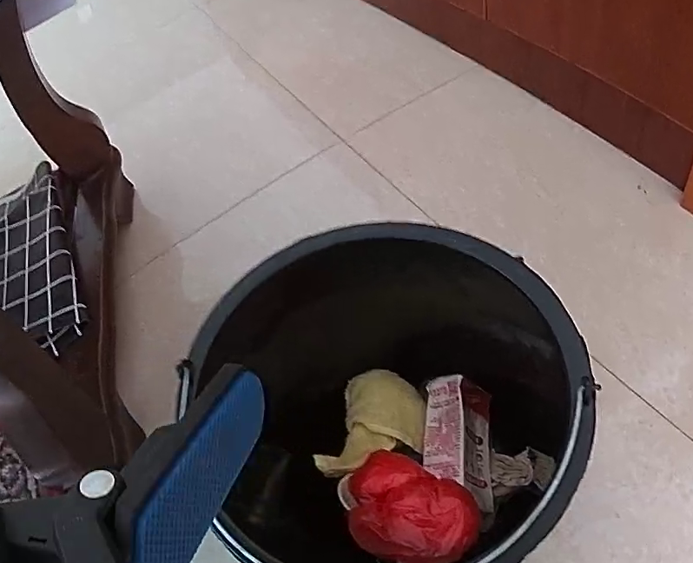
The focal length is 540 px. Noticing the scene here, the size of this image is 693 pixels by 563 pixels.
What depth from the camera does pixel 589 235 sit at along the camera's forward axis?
1.967 ft

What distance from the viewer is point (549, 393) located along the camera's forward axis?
13.49 inches

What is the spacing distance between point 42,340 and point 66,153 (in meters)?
0.286

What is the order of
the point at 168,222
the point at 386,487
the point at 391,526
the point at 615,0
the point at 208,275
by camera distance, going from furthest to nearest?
1. the point at 168,222
2. the point at 208,275
3. the point at 615,0
4. the point at 386,487
5. the point at 391,526

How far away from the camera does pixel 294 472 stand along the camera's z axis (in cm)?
42.8

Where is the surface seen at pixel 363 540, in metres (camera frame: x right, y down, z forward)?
(0.002, 0.173, 0.328)

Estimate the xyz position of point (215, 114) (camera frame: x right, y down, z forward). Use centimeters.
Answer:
(-24.7, -28.9, 91.4)

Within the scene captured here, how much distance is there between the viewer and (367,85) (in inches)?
34.06

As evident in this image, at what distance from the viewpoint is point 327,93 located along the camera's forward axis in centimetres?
87.5

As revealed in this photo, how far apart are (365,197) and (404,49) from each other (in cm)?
37.3

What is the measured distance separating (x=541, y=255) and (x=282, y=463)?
38.3 cm

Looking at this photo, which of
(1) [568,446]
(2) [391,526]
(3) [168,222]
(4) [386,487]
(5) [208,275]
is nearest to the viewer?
(1) [568,446]

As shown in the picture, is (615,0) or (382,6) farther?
(382,6)

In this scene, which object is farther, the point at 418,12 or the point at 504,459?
the point at 418,12

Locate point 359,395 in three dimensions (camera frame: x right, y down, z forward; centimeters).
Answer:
(0.9, 9.9, 45.8)

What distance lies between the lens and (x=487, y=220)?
25.56 inches

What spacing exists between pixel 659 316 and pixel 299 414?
1.301ft

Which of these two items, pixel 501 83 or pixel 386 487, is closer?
pixel 386 487

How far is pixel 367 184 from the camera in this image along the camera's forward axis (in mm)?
730

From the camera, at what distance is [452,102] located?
31.36 inches

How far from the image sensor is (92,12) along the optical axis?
147.0 centimetres

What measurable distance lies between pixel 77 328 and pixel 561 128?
70.5 cm

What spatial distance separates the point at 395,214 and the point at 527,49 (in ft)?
1.060
